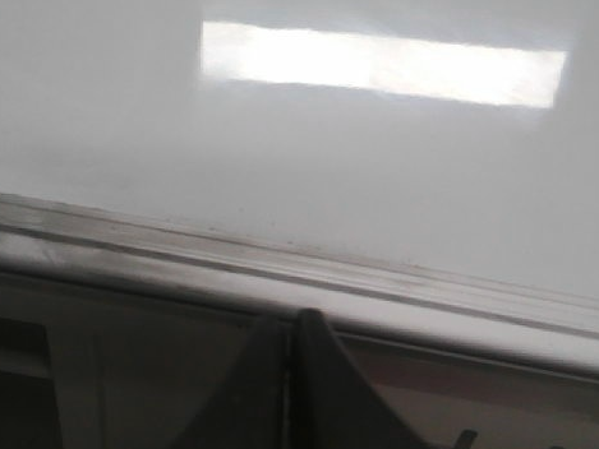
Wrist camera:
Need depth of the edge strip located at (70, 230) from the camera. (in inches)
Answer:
7.5 in.
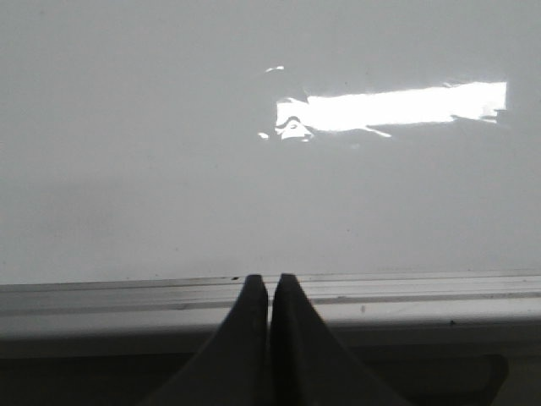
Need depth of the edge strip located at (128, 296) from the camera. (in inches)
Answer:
6.2 in.
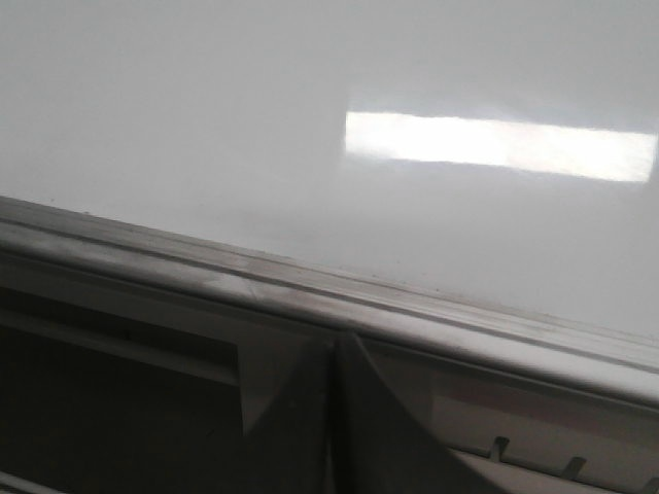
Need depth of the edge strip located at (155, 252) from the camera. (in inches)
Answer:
7.5 in.
